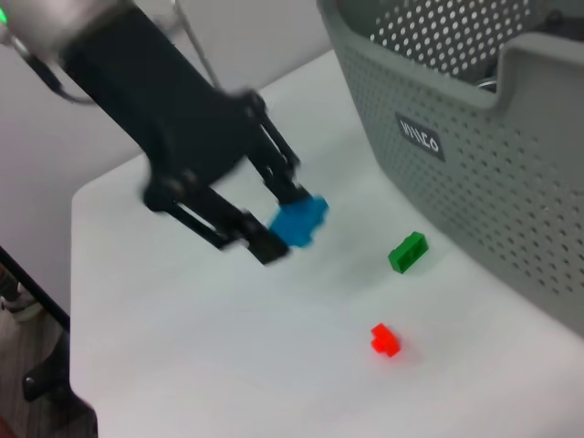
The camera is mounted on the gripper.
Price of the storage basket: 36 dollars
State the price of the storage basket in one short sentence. The storage basket costs 36 dollars.
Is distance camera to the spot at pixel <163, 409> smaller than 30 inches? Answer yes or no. Yes
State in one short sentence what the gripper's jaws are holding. The gripper's jaws are holding a blue block.
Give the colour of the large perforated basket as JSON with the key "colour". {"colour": "grey"}
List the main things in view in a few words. gripper, table, basket, three small blocks
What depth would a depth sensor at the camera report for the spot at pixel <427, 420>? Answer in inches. 12.8 inches
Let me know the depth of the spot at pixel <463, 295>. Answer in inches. 15.0 inches
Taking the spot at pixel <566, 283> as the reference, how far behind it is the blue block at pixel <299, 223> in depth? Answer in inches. 3.0 inches
